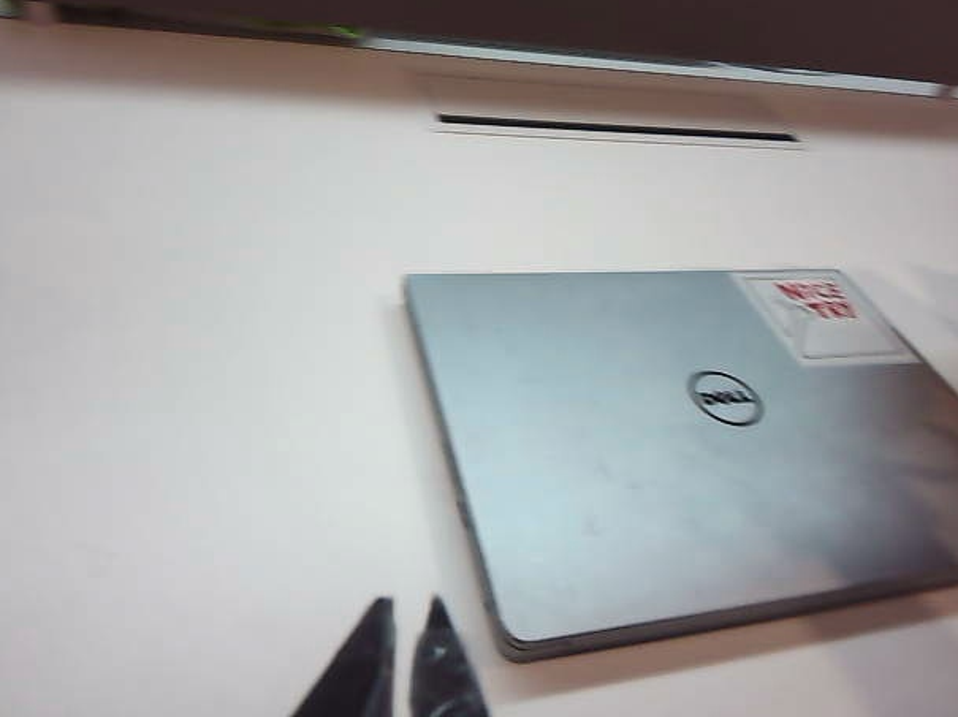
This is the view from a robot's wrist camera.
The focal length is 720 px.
Depth-wise, along the approach, the laptop lies in front of the fingers by 9 in.
In the left-right direction, the laptop is displaced from the claw by 5 in to the right.
